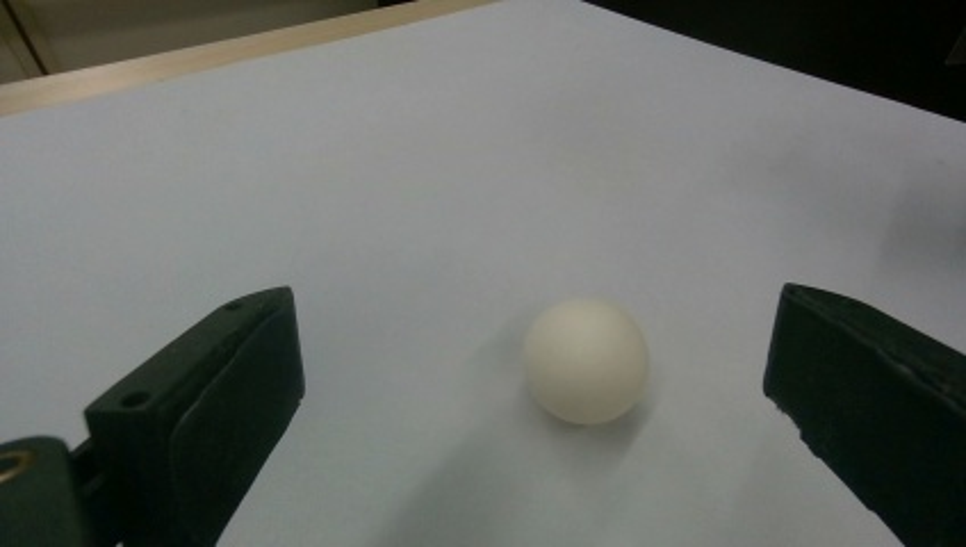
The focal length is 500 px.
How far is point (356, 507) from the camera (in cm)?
13.7
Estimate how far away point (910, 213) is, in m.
0.272
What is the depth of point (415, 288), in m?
0.200
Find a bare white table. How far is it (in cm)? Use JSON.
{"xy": [456, 172], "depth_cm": 26.2}
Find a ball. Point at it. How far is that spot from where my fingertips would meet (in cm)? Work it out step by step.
Where the fingertips would meet: pixel (528, 302), depth ≈ 11.2 cm
Ball: pixel (586, 361), depth ≈ 13.9 cm
Forward = object depth - fingertip depth = 13.9 - 11.2 = 2.7 cm
Right of the fingertips ≈ 1.9 cm
Down from the fingertips ≈ 1.8 cm
Distance = sqrt(forward^2 + right^2 + down^2) = sqrt(2.7^2 + 1.9^2 + 1.8^2) = 3.8 cm
